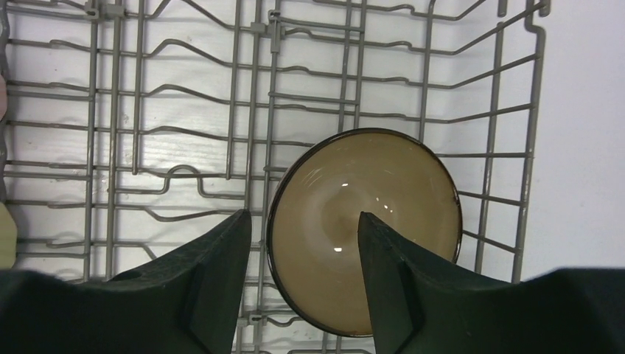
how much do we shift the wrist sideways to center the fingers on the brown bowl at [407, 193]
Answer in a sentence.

Lining my fingers up with the brown bowl takes a sideways move of 6.6 centimeters to the right.

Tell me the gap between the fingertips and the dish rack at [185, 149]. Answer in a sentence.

The gap from the gripper tips to the dish rack is around 14.3 centimeters.

